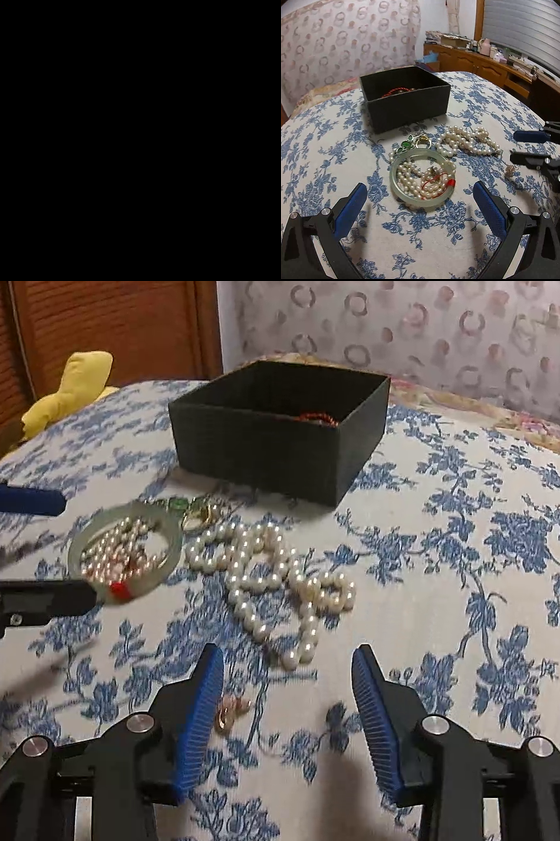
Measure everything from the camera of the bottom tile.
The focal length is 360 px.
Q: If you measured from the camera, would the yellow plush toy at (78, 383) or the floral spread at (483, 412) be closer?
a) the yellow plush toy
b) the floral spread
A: a) the yellow plush toy
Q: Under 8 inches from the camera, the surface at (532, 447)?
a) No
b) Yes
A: a) No
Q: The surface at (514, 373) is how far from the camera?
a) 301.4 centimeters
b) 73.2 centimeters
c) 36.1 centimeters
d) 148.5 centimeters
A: d) 148.5 centimeters
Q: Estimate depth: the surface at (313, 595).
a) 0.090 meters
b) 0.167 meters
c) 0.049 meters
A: b) 0.167 meters
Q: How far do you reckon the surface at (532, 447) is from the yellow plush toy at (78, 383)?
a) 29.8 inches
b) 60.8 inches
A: a) 29.8 inches
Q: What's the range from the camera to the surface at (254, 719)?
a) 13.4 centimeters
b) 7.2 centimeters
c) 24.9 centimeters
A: a) 13.4 centimeters
